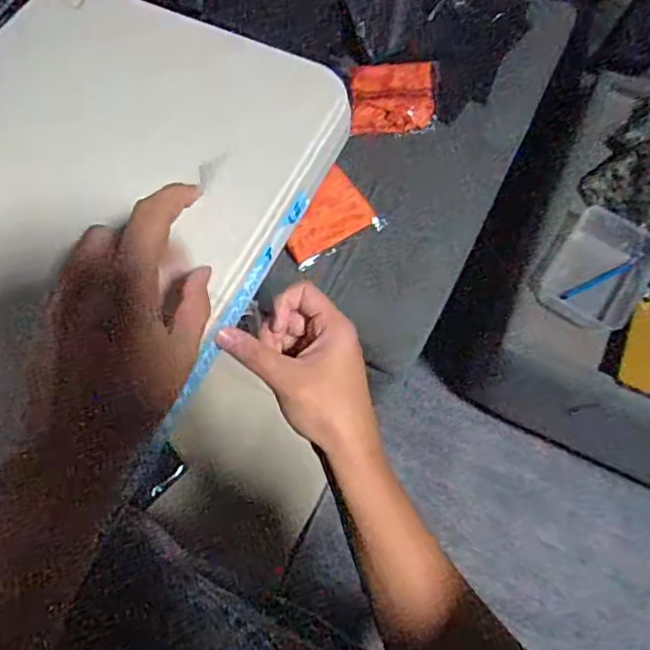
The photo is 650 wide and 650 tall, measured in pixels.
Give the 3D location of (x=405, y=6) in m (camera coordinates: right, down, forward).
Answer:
(0.122, -0.483, 0.875)

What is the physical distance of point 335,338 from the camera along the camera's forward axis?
1.410ft

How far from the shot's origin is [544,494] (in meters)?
1.071

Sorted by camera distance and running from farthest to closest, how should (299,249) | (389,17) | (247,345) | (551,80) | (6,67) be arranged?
(551,80) > (389,17) > (299,249) > (6,67) > (247,345)

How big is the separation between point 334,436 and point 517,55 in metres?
0.754

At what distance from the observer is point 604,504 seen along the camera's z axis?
1.049m

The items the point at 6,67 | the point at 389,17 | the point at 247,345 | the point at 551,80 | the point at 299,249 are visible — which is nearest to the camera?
the point at 247,345

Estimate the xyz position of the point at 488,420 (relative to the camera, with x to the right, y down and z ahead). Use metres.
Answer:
(0.285, 0.165, 1.103)

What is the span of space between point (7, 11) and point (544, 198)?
2.500 feet

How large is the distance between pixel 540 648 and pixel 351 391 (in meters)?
0.800

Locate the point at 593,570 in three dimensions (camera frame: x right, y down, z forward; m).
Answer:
(0.424, 0.389, 1.035)

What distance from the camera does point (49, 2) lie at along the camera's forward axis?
0.479 meters

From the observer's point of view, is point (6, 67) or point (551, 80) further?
point (551, 80)

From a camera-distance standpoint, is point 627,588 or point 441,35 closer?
point 441,35

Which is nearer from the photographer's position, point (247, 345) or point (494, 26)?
point (247, 345)

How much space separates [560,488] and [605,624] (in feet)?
0.654

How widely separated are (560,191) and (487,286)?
0.183m

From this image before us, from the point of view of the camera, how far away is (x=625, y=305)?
0.881 m

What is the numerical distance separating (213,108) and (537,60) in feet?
2.186

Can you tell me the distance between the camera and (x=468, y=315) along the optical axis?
106.3 cm

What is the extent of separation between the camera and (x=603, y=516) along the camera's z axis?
1.048m

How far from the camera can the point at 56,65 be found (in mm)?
476

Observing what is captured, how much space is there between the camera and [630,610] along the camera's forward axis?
101.5cm
